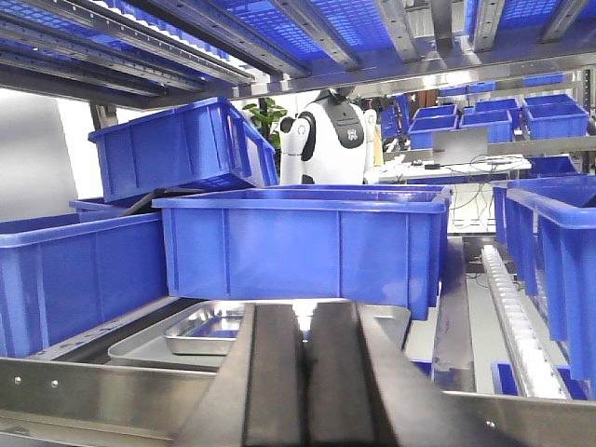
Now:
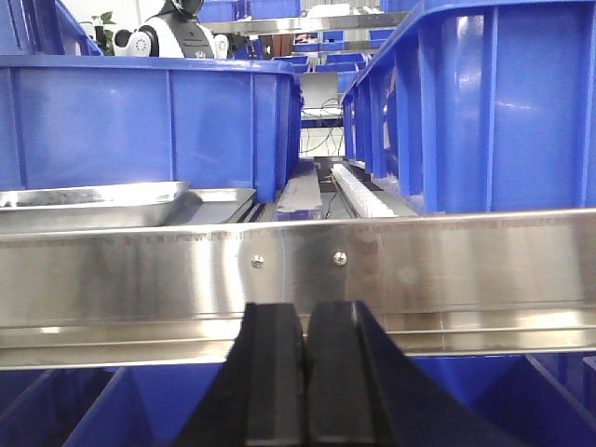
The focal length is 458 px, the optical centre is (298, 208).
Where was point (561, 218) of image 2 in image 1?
out of view
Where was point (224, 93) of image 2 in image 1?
[384, 226]
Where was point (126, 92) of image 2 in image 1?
[305, 225]
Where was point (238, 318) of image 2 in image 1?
out of view
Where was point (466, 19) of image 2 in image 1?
out of view
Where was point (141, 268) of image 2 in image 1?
hidden
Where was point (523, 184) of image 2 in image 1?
out of view
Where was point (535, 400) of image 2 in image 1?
out of view
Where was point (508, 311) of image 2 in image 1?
out of view
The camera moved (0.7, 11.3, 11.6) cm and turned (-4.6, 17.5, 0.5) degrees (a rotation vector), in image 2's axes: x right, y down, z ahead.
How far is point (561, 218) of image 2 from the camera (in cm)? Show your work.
Match in image 1: out of view, so can't triangulate
Estimated depth ≈ 29.3 cm
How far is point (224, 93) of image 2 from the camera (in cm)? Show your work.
Match in image 1: (384, 226)
Lens distortion: small
Corrected for the turn = (384, 226) rotated by (4.6, -17.5, -0.5) degrees = (243, 189)
Parallax in y = 189 − 93 = 96 px
Pixels from centre = 189 − 208 = -19 px
Depth = (focal length × move down − pixels from centre × move ahead) ÷ parallax = (458 × 11.3 − (-19) × 11.6) ÷ 96 = (5175.4 − (-220.4)) ÷ 96 = 5395.8 ÷ 96 = 56.2 cm
